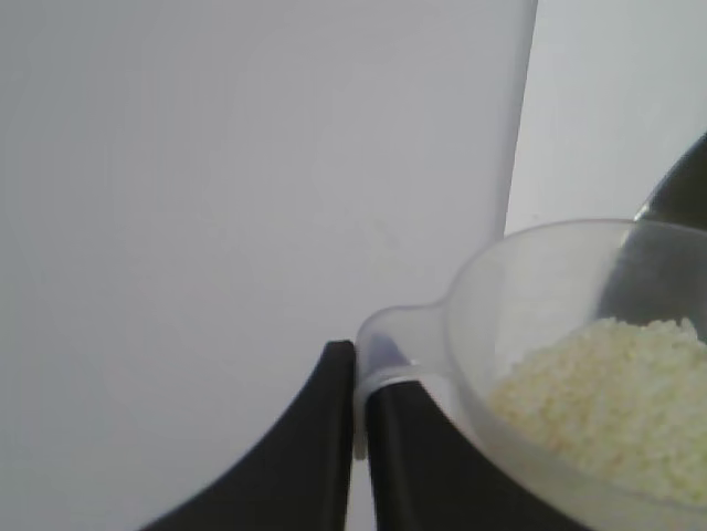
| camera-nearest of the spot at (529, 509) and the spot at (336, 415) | spot at (529, 509) |
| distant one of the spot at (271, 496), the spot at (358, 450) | spot at (358, 450) |
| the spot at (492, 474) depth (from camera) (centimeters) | 7.2 |
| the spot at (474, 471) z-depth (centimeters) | 7.2 |
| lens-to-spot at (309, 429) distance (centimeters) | 8.4 |
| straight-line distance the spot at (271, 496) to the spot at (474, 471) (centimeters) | 2.5 |
